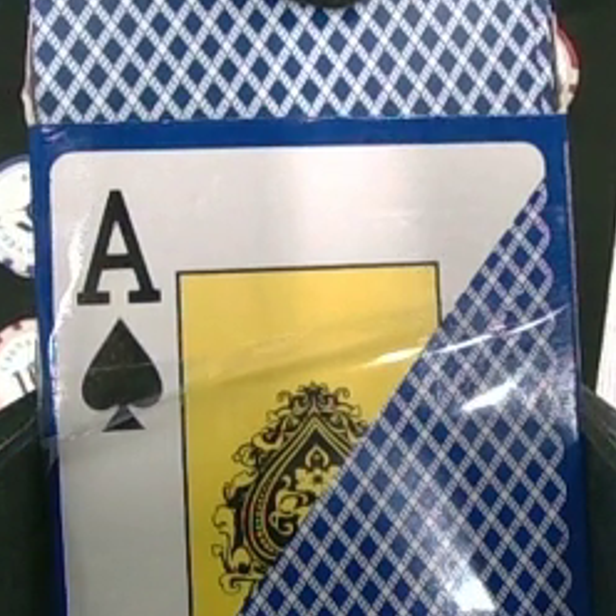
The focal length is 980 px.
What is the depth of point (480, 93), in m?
0.121
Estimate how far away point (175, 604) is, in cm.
11.2
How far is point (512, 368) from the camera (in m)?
0.118
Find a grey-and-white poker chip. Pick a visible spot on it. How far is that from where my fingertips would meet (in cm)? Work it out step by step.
Where the fingertips would meet: at (329, 396), depth: about 14.9 cm
Grey-and-white poker chip: at (6, 224), depth: about 32.7 cm
Forward = object depth - fingertip depth = 32.7 - 14.9 = 17.8 cm
Right of the fingertips: about -11.4 cm
Down from the fingertips: about -3.7 cm
Distance = sqrt(forward^2 + right^2 + down^2) = sqrt(17.8^2 + (-11.4)^2 + (-3.7)^2) = 21.5 cm
